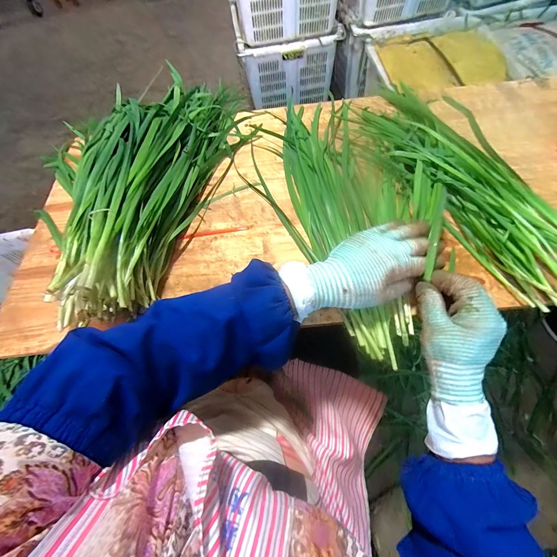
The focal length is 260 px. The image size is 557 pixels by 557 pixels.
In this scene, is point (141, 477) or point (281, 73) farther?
point (281, 73)

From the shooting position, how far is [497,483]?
23.4 cm

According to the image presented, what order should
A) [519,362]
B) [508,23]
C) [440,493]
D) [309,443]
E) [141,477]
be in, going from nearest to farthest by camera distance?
[141,477]
[440,493]
[309,443]
[519,362]
[508,23]

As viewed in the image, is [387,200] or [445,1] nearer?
[387,200]

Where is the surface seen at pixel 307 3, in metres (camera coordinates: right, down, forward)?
(0.120, -1.128, 1.066)

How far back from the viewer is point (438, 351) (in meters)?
0.266

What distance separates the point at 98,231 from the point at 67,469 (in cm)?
22.8

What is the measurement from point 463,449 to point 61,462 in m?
0.327

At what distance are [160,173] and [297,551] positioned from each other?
0.449 meters

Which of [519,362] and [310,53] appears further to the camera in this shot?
[310,53]

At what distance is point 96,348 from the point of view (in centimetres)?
21.3

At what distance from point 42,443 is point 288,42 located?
5.144 ft

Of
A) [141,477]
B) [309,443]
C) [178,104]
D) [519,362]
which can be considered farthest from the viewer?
[519,362]

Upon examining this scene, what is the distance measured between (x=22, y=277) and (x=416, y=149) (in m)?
0.644

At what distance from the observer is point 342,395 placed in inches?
16.85

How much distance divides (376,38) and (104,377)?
1.551m

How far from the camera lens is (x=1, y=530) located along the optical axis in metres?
0.131

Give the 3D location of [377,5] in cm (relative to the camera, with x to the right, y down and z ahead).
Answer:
(42.1, -116.7, 111.0)

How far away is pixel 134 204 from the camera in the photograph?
0.335 m

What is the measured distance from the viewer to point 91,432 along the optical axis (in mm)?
180

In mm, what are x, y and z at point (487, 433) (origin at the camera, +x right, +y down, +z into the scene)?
(201, 149, 250)

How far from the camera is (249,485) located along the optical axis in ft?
0.740

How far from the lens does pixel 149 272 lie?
34.7 centimetres
